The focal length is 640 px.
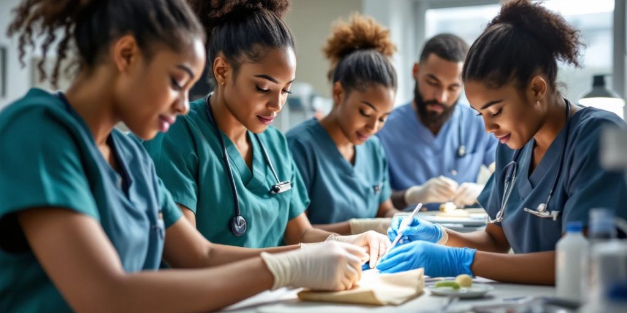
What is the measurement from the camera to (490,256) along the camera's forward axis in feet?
5.11

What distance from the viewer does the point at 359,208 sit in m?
2.69

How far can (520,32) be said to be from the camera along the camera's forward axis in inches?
66.4

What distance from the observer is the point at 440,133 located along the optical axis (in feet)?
10.5

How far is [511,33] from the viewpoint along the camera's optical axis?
1.68 m

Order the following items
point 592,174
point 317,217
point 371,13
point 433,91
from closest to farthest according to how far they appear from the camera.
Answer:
1. point 592,174
2. point 317,217
3. point 433,91
4. point 371,13

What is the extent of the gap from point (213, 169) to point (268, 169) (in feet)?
0.76

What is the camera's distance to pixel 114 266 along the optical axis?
1.10 m

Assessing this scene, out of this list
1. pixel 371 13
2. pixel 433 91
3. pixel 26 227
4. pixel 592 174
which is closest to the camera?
pixel 26 227

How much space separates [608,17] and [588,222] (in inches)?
113

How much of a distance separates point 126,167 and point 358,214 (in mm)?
1478

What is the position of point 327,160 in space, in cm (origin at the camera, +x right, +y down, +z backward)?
(6, 2, -262)

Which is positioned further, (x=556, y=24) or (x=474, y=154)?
(x=474, y=154)

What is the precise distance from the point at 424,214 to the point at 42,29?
1.95 metres

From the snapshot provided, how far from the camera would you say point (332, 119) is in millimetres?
2740

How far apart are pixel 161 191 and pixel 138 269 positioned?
219 millimetres

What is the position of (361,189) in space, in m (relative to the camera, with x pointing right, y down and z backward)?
(0.20, 0.14, -2.72)

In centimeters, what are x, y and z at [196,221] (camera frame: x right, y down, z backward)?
(-33, 18, -182)

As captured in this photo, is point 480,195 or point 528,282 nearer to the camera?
point 528,282

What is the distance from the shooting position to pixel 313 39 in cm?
469

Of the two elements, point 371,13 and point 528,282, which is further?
point 371,13

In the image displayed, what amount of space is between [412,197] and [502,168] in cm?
113

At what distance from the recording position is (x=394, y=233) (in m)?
1.95
